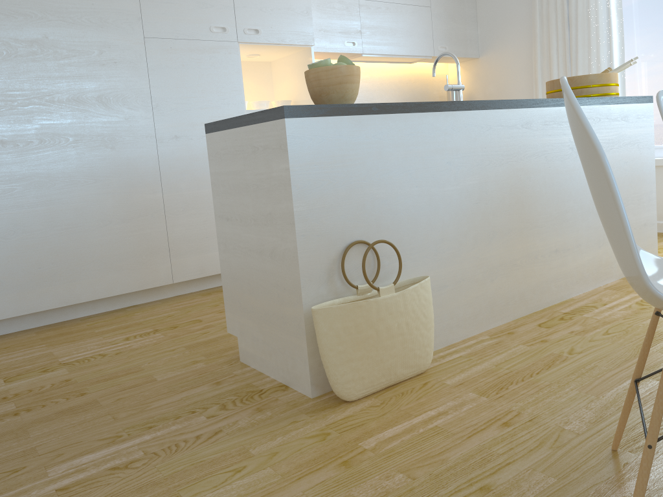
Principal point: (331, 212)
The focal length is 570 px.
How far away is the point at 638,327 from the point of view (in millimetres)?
2268

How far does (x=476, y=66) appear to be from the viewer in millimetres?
5364

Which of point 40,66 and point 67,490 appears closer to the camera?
point 67,490

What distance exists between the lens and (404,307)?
1907 mm

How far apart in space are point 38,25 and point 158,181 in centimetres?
102

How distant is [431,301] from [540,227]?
2.81 ft

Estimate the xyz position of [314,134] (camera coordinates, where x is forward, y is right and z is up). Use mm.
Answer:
(1849, -55, 252)

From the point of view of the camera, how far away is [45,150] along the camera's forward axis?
302 centimetres

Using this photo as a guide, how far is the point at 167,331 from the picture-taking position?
9.20 feet

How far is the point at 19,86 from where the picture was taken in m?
2.94

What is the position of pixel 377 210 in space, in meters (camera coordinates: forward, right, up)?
(2.02, 0.16, 0.01)

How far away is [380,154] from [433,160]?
0.27 meters

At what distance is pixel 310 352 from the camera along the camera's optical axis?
6.12ft

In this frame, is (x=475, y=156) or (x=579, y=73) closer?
(x=475, y=156)

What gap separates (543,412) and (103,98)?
2.71 meters

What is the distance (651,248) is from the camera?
322 cm

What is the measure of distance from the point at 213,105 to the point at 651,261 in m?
2.81

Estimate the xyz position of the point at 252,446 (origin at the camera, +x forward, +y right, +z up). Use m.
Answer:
(1.59, -0.22, -0.65)

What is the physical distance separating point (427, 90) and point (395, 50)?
2.88 feet

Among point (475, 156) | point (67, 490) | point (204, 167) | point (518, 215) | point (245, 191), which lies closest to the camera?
point (67, 490)

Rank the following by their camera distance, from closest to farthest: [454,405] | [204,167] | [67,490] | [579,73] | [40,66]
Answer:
[67,490], [454,405], [40,66], [204,167], [579,73]

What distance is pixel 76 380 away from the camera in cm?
223
